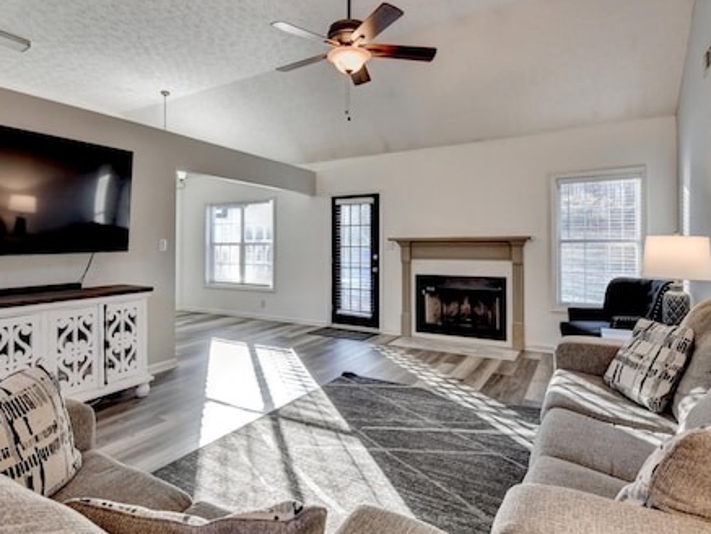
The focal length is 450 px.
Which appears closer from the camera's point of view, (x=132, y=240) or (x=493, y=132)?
(x=132, y=240)

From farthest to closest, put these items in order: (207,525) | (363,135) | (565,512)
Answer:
(363,135), (565,512), (207,525)

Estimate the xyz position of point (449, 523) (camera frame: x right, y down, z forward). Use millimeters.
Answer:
(420, 1163, 2215)

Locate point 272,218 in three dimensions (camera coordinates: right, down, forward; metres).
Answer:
(-1.38, -0.81, 7.33)

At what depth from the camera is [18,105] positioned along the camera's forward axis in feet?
10.2

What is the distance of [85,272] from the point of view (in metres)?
3.71

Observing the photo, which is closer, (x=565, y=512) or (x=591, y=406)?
(x=565, y=512)

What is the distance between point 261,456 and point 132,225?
249 centimetres

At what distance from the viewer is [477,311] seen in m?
5.99

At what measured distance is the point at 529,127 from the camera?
539cm

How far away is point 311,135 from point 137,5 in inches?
121

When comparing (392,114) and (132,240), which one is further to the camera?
(392,114)

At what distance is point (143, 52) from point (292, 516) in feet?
16.7

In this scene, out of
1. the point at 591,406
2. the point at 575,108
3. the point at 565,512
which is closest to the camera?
the point at 565,512

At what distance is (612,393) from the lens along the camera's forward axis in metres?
2.58

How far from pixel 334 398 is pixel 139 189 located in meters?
2.60

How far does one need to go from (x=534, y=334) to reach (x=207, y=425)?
3954 millimetres

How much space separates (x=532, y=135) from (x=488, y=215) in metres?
1.06

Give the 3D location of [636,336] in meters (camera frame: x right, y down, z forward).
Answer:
(1.61, 0.39, 2.80)

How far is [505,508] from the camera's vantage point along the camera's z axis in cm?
124

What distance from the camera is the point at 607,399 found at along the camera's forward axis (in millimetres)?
2462

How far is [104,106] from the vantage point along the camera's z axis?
6.30 meters

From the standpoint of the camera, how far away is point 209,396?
149 inches
